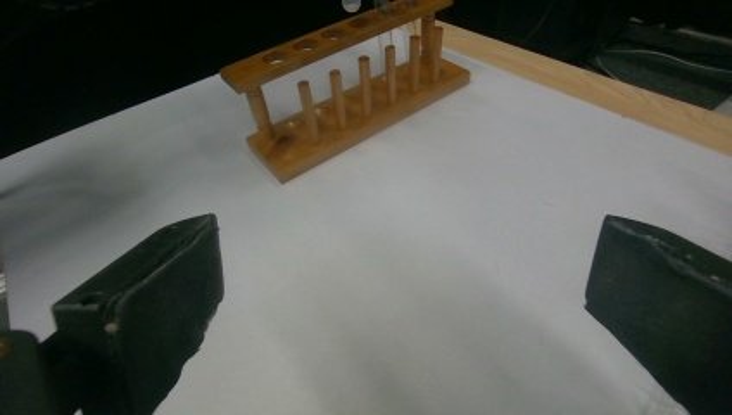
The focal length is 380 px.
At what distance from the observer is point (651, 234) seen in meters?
0.073

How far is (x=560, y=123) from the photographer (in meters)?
0.354

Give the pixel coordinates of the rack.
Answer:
(346, 95)

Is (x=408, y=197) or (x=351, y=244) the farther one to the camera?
(x=408, y=197)

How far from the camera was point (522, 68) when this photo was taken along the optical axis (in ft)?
1.537

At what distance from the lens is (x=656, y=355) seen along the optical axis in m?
0.072

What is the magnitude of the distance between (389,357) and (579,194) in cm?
19.6

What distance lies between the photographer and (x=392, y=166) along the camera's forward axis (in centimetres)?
33.5

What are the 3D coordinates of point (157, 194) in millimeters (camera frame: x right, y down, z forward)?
(-187, -11, 337)

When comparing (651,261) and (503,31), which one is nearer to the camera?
(651,261)

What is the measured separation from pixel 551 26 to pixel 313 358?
155.4 centimetres

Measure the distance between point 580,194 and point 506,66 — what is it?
0.250 meters

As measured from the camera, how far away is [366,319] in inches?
9.37

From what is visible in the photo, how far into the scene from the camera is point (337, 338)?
9.11 inches

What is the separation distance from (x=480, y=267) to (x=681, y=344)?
0.192 meters

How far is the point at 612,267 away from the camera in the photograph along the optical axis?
80 mm

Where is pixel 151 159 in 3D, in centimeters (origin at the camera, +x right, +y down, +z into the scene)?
(-21.4, -4.7, 37.3)

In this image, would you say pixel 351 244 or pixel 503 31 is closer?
pixel 351 244
